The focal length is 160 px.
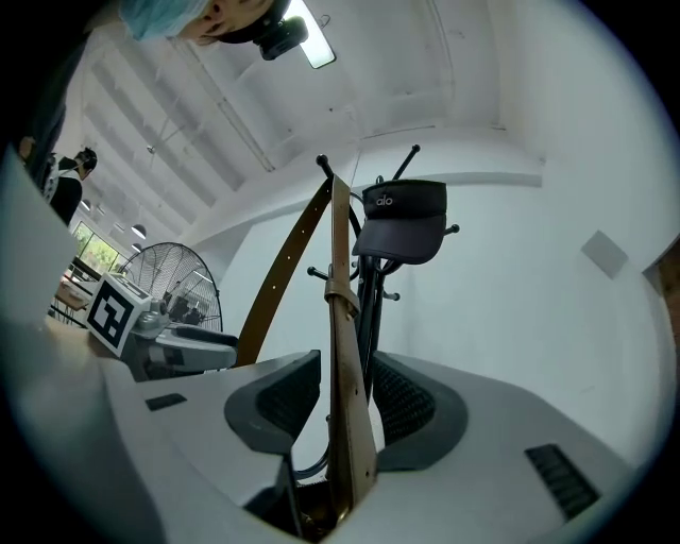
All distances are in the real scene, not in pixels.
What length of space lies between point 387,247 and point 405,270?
17.77 inches

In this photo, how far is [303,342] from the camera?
0.621 metres

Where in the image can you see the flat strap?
(342, 318)

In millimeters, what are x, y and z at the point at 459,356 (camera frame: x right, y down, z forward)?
(356, 254, 392)

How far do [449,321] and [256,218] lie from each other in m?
1.717

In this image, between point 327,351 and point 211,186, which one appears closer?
point 327,351

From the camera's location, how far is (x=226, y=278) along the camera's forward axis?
115.1 centimetres

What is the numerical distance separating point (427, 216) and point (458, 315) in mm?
419

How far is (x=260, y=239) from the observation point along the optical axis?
1.245m

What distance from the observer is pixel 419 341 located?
467 millimetres

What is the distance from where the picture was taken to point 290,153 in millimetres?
2048

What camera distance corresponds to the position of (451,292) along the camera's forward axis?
0.505m

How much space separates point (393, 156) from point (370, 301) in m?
1.322

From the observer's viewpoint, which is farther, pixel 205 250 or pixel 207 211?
pixel 207 211

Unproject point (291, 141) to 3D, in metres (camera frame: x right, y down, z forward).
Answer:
(-0.738, -1.911, 1.903)

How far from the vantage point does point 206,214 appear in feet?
9.833

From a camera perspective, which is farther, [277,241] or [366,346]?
[277,241]

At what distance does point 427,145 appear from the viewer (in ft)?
3.388
